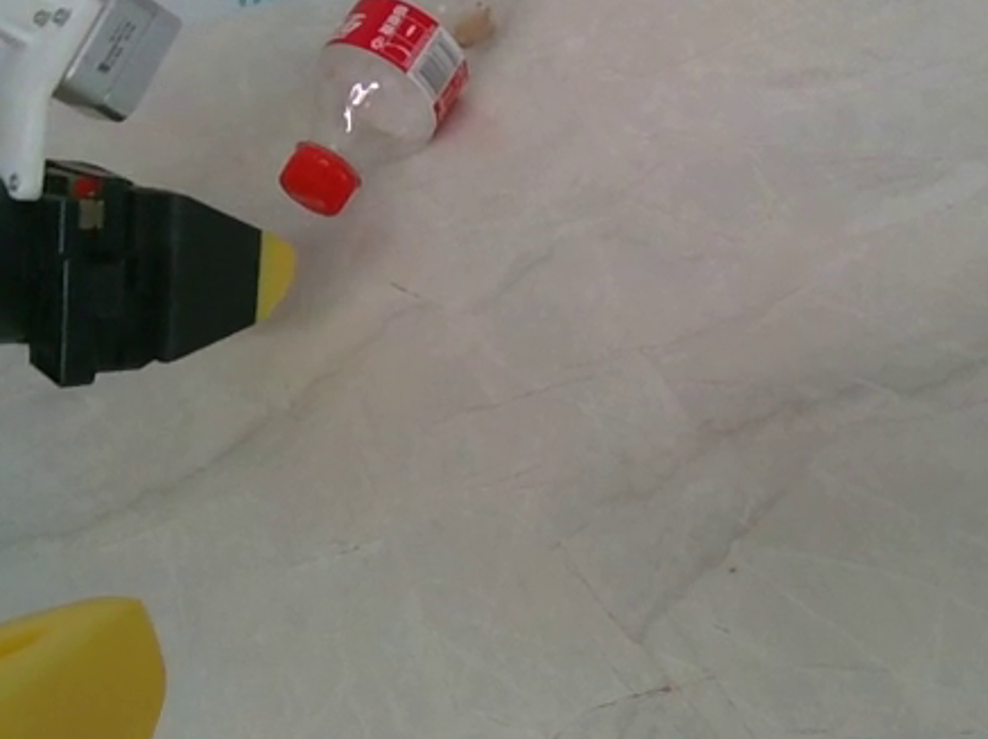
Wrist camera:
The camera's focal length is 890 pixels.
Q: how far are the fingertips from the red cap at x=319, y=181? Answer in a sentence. I estimate 322 mm.
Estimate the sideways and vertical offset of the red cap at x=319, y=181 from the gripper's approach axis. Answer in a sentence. The gripper should go 116 mm left and 49 mm down.
